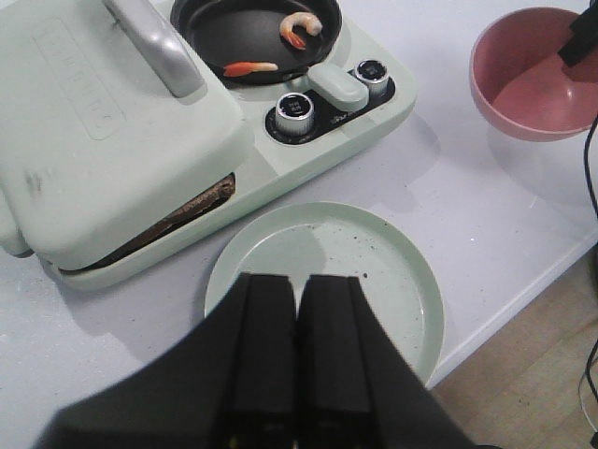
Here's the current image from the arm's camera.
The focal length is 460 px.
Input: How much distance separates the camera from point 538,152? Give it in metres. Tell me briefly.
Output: Around 0.474 meters.
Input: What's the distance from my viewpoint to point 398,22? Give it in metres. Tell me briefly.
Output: It's about 0.578 meters away.
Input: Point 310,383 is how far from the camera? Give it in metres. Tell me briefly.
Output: It's roughly 0.070 meters from the lens.
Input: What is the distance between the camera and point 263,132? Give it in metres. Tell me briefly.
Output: It's roughly 0.395 meters from the lens.
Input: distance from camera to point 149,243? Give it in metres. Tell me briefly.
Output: Point 149,243 sits about 0.335 meters away.
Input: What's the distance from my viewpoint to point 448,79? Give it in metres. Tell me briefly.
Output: Depth: 0.526 meters.
